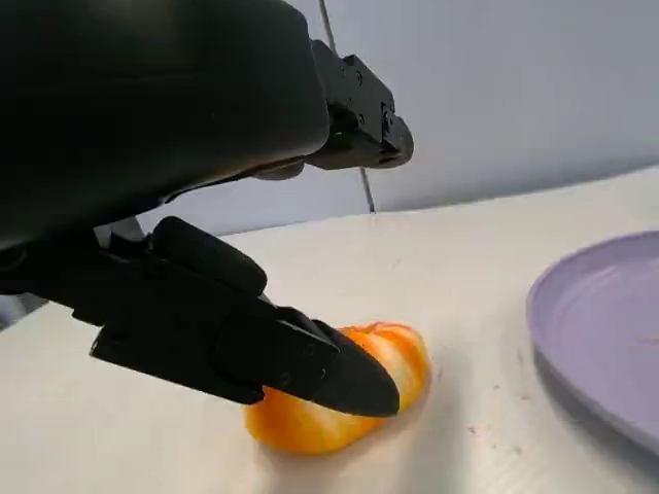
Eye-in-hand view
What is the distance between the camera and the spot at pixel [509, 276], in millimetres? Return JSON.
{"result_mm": 327}
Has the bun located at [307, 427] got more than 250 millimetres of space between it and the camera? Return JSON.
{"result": false}
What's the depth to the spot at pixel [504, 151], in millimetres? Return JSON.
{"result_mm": 478}
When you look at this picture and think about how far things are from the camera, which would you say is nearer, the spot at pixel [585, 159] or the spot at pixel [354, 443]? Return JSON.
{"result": "spot at pixel [354, 443]"}
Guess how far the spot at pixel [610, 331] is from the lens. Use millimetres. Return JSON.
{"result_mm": 231}
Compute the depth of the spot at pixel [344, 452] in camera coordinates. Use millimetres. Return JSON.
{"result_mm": 205}
